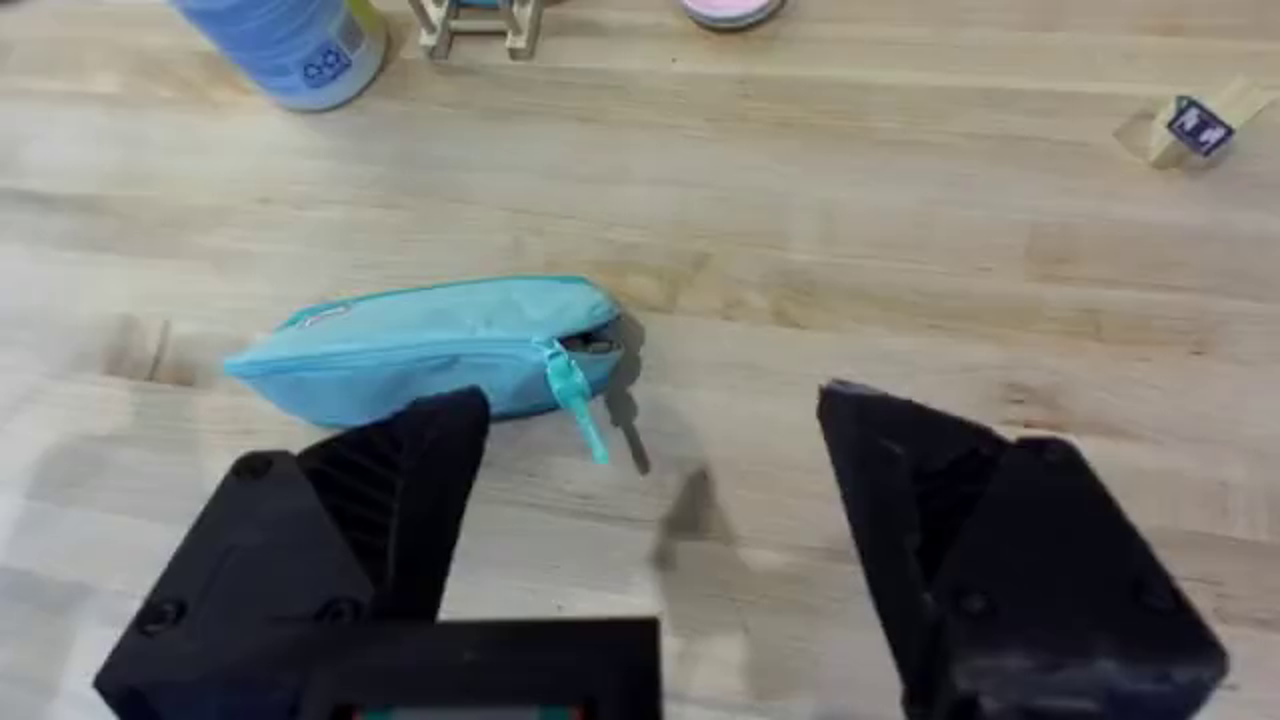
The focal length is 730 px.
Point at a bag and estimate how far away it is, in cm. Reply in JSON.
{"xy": [431, 351], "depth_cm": 38.7}
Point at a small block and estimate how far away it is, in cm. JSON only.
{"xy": [1191, 127], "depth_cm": 41.1}
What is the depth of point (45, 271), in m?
0.56
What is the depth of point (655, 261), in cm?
48.6
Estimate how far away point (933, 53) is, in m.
0.50
